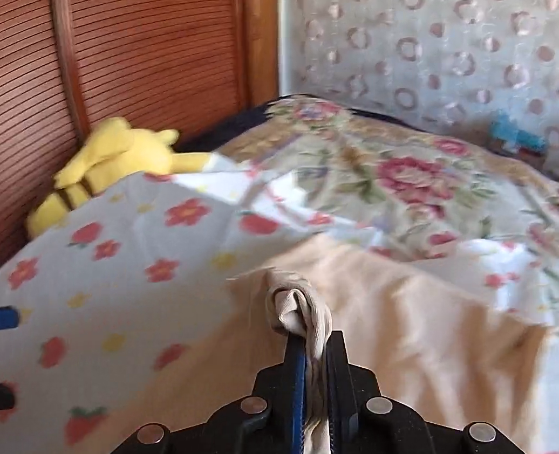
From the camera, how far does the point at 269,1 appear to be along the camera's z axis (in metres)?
1.783

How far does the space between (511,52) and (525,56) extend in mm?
77

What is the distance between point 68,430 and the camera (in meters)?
0.188

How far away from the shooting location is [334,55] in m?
1.897

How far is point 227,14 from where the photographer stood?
1050 mm

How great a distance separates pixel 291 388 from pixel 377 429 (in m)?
0.024

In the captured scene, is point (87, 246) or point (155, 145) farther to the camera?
point (155, 145)

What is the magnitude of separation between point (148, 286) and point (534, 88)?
1917 mm

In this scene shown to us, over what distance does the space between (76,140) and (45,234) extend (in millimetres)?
549

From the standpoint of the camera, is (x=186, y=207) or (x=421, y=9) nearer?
(x=186, y=207)

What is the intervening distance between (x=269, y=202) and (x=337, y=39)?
162.1 centimetres

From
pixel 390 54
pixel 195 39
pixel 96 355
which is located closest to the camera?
pixel 96 355

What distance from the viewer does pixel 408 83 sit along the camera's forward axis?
1.722 metres

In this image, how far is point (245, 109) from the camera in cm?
132.9

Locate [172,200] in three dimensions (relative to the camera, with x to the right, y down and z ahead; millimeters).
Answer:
(-140, -37, 425)

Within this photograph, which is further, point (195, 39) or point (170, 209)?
point (195, 39)

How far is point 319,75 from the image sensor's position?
6.697 feet

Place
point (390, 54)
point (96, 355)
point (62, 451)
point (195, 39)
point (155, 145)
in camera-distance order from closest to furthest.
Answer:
point (62, 451) → point (96, 355) → point (155, 145) → point (195, 39) → point (390, 54)

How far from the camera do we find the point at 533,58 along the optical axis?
1191 mm

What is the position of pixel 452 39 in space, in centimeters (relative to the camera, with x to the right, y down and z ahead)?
(89.0, -104.5, 141.9)

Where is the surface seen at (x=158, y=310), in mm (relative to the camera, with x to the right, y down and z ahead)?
(-111, 73, 282)

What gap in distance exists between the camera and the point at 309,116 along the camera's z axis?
124.9cm

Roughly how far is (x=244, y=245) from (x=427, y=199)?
2.185ft
